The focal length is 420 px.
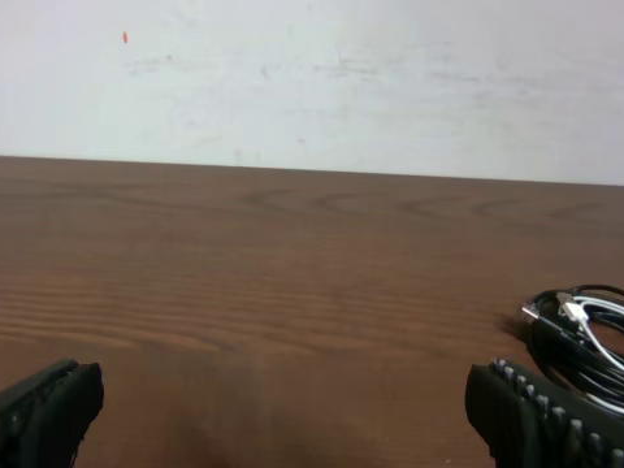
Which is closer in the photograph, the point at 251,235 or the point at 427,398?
the point at 427,398

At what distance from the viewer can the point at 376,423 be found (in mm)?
274

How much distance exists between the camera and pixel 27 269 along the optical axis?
0.370 metres

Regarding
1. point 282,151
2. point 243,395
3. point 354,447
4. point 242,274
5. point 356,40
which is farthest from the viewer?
point 282,151

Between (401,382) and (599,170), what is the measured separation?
1.746 feet

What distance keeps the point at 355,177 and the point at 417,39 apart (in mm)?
192

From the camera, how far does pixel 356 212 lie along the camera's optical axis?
51.7 centimetres

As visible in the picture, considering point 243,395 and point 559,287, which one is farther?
point 559,287

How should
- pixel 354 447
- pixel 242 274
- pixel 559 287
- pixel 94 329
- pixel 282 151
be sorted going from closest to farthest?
pixel 354 447 → pixel 94 329 → pixel 242 274 → pixel 559 287 → pixel 282 151

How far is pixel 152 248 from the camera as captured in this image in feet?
1.366

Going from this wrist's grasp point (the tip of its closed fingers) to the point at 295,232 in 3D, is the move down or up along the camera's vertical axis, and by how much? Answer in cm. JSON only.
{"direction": "up", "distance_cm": 3.6}

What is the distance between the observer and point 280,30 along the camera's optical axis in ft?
1.735

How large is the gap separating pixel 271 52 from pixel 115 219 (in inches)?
11.24

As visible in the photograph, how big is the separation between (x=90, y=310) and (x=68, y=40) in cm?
38.4

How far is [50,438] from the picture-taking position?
7.2 centimetres

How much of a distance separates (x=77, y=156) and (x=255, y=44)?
303 mm

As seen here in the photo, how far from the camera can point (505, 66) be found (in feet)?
1.821

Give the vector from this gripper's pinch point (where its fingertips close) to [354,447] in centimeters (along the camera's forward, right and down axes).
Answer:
(16.2, 3.2, 9.6)

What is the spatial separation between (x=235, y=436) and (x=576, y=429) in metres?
0.228

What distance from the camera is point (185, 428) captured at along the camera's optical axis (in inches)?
10.07

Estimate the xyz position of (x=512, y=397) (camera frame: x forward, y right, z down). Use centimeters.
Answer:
(7.9, 3.7, 3.0)

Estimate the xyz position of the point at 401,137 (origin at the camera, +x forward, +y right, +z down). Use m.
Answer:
(0.597, 0.123, -0.135)

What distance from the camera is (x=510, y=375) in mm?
85

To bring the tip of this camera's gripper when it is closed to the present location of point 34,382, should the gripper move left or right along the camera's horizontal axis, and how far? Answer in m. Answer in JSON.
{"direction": "left", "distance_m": 0.044}

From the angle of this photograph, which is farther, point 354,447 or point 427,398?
point 427,398

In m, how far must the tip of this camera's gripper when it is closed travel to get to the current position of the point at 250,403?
0.200

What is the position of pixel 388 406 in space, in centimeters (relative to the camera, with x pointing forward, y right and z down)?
(28.5, 5.0, 11.5)
